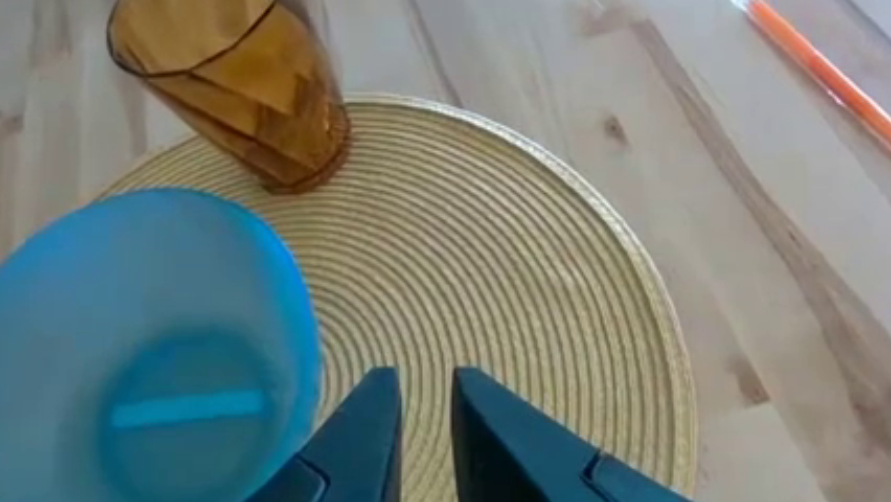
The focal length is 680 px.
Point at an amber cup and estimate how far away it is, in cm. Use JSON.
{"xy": [212, 32], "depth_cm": 33.5}
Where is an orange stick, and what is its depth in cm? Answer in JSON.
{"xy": [768, 19], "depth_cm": 36.1}
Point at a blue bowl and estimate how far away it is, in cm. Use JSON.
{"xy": [122, 385], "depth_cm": 33.7}
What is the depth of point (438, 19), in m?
0.419
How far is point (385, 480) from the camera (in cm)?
7.1
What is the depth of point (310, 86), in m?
0.312
